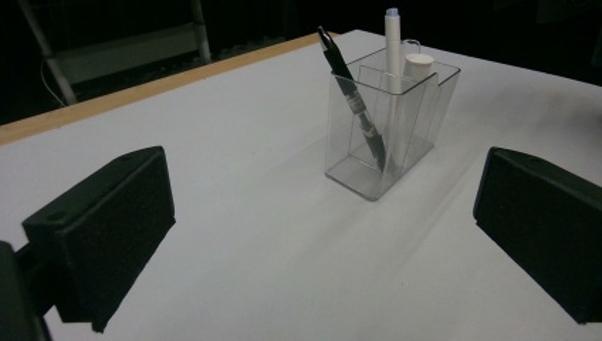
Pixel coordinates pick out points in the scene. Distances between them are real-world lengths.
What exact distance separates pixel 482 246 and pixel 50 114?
0.544 metres

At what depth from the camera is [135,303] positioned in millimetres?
199

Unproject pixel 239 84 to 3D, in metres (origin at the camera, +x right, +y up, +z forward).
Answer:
(-0.094, 0.131, 0.467)

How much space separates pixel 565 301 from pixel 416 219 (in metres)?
0.193

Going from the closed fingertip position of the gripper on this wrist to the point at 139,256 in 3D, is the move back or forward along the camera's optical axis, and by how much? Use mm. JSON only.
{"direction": "back", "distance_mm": 44}

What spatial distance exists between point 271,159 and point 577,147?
34.1cm

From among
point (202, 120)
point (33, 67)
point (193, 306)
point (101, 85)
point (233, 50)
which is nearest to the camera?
point (193, 306)

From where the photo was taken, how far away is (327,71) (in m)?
0.509

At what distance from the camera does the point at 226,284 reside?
0.210 meters

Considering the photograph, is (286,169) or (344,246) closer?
(344,246)

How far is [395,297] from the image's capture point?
0.668ft

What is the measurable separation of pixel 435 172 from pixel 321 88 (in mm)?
220

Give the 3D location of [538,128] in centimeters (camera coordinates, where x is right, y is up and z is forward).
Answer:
(29.0, 5.2, 37.2)

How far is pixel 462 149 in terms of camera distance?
0.337m

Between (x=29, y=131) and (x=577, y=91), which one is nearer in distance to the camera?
(x=29, y=131)

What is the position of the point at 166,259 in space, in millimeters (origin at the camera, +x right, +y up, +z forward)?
(-99, -65, 226)

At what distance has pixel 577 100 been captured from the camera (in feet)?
1.409

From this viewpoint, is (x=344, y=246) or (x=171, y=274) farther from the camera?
(x=344, y=246)

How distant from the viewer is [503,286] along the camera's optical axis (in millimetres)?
210

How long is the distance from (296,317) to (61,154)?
0.305 metres

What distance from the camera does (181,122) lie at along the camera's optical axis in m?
0.378

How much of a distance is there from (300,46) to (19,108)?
1532mm

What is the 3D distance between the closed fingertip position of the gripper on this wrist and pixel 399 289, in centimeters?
13.7

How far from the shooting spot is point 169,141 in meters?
0.346

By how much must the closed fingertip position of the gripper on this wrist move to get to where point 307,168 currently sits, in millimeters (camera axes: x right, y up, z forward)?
(-4, 4, 199)

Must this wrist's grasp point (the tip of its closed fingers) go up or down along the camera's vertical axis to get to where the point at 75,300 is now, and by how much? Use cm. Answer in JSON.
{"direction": "down", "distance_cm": 2.0}

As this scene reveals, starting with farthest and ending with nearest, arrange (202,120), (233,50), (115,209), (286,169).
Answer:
(233,50) → (202,120) → (286,169) → (115,209)
